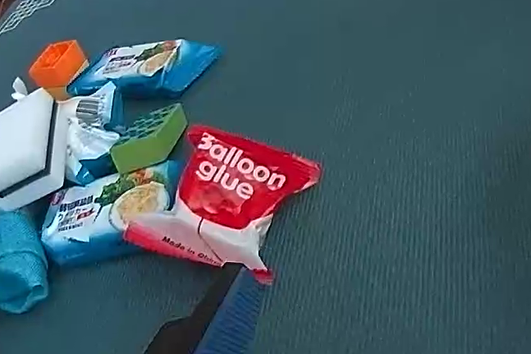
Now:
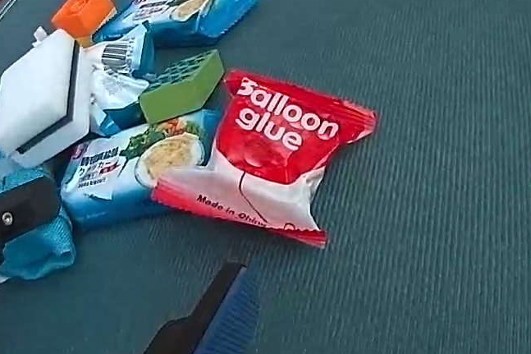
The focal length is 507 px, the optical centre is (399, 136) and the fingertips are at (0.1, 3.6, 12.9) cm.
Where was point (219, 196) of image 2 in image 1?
[182, 238]
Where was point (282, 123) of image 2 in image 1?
[236, 175]
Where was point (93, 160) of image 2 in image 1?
[70, 207]
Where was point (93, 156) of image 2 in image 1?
[70, 203]
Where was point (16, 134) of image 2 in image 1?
out of view
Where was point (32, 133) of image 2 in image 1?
[14, 180]
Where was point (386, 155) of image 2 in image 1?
[328, 202]
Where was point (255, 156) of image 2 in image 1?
[212, 204]
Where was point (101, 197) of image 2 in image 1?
[79, 240]
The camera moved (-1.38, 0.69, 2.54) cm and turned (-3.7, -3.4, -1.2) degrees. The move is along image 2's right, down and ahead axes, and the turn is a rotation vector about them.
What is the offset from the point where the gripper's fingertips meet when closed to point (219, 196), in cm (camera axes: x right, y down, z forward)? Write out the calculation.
Same point in image 1: (182, 238)
Lens distortion: too large to triangulate
Depth ≈ 17.3 cm
Right of the camera ≈ -6.5 cm
Down from the camera ≈ 2.1 cm
From the fingertips = (right, down, depth) − fingertips = (-6.5, 2.1, 17.3) − (0.1, 3.6, 12.9) = (-6.6, -1.5, 4.4) cm
If I closed now, would that point be between the fingertips? no
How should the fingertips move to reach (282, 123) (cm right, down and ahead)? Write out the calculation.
Same point in image 1: (236, 175)
Lens distortion: too large to triangulate
Depth ≈ 19.3 cm
Right of the camera = (x − centre x) × depth ÷ focal length = (282 − 399) × 19.3 ÷ 507 = -4.5 cm
Down from the camera = (y − centre y) × depth ÷ focal length = (123 − 136) × 19.3 ÷ 507 = -0.5 cm
From the fingertips = (right, down, depth) − fingertips = (-4.5, -0.5, 19.3) − (0.1, 3.6, 12.9) = (-4.6, -4.1, 6.4) cm
If I closed now, would that point be between the fingertips? no
